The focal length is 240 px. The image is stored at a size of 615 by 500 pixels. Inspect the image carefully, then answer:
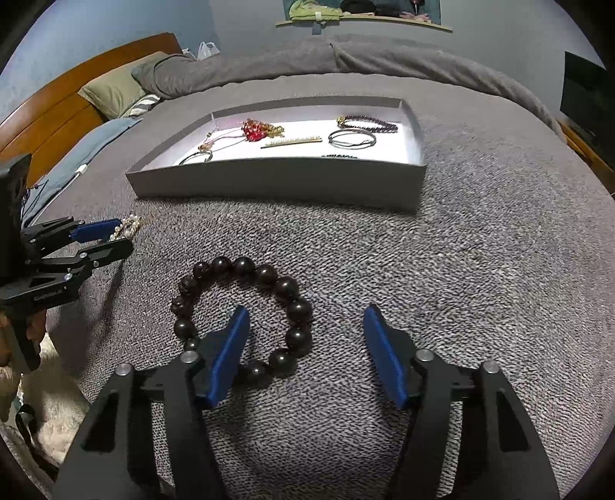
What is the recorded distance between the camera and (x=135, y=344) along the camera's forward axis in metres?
0.129

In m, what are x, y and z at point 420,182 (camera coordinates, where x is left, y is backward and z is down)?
(-0.071, -0.128, -0.042)

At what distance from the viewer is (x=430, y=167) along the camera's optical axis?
177mm

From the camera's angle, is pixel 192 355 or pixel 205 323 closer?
pixel 192 355

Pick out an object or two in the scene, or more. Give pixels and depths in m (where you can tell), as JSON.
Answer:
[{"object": "pearl clip", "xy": [128, 227], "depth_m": 0.184}, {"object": "box", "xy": [277, 178], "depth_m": 0.156}, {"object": "dark beaded bracelet", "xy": [299, 311]}, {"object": "wooden headboard", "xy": [57, 107]}]

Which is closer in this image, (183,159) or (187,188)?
(187,188)

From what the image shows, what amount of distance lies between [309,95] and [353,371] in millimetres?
479

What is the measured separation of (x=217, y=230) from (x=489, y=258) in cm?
18.6

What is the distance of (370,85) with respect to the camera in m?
0.428

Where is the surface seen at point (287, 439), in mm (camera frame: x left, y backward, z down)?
(8, -90, 92)

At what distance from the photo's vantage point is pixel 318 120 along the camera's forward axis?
0.927ft

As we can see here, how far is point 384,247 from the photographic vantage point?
13.7 centimetres

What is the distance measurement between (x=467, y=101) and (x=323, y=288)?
541 millimetres

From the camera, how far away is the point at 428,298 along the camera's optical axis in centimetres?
11.8

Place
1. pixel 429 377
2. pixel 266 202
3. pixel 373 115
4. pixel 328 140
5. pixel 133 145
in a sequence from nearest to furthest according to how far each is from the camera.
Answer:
pixel 429 377 < pixel 266 202 < pixel 328 140 < pixel 373 115 < pixel 133 145

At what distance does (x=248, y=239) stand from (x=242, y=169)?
51 mm

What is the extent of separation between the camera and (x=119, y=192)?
0.261 m

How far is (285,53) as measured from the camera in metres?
0.613
